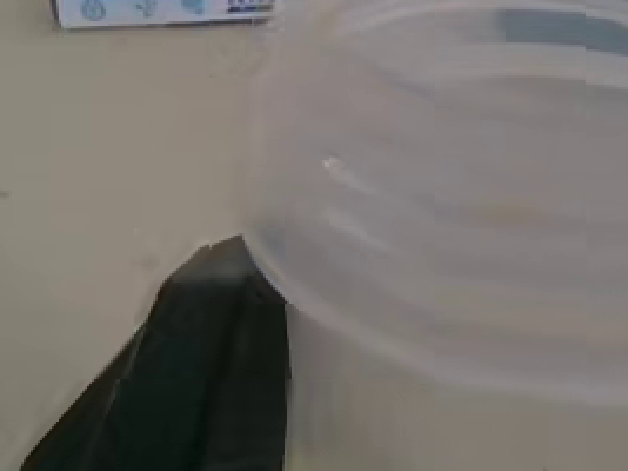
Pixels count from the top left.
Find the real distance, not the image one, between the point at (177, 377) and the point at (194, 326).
0.006 meters.
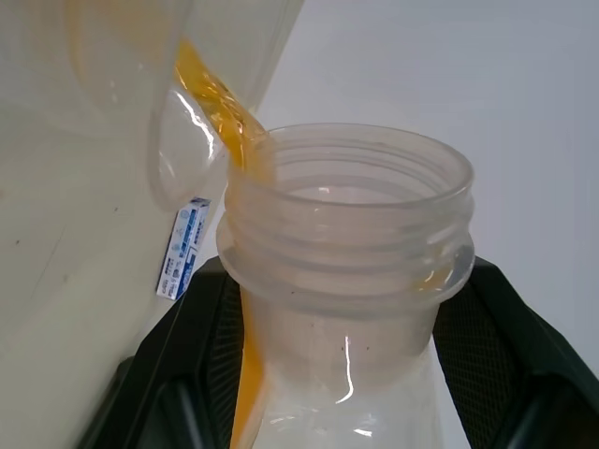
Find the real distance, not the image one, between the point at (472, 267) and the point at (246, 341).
0.052 meters.
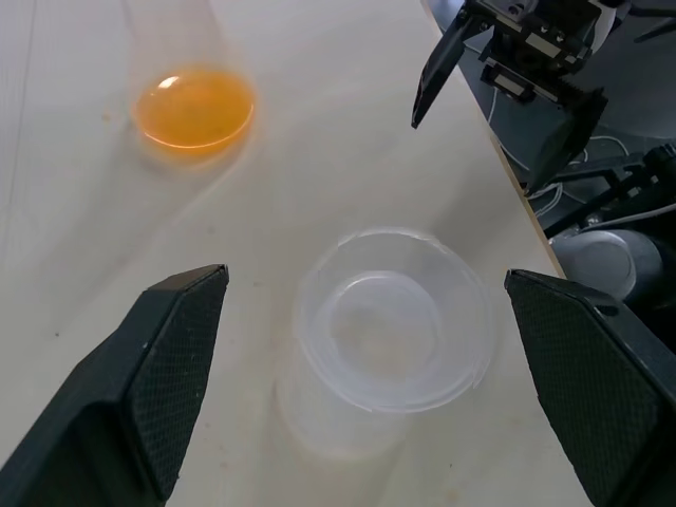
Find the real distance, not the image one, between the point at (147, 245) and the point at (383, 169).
0.188 meters.
